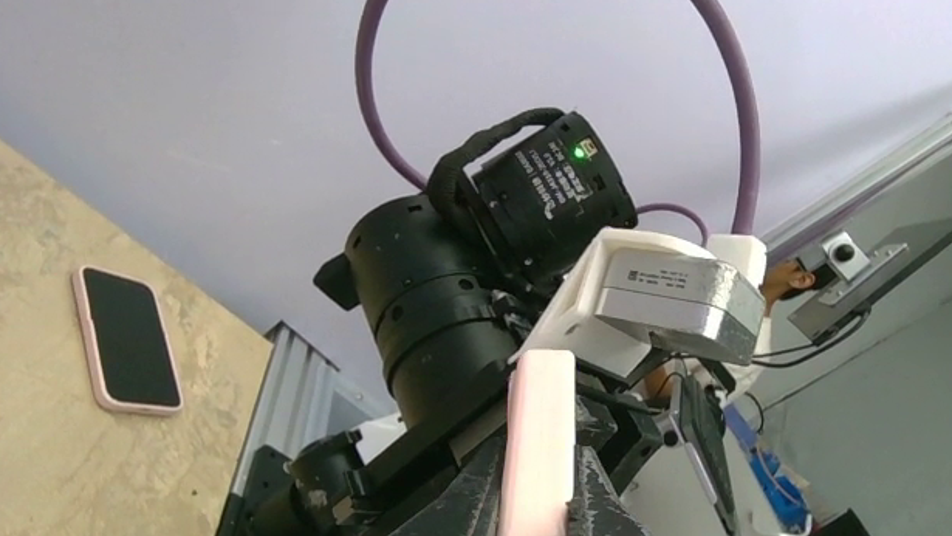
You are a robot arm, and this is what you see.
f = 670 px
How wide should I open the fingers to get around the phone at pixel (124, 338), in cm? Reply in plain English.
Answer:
From the image, the width of the phone at pixel (124, 338) is estimated at 7.5 cm.
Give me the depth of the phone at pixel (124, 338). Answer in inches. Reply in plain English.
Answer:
The range from the camera to the phone at pixel (124, 338) is 23.8 in.
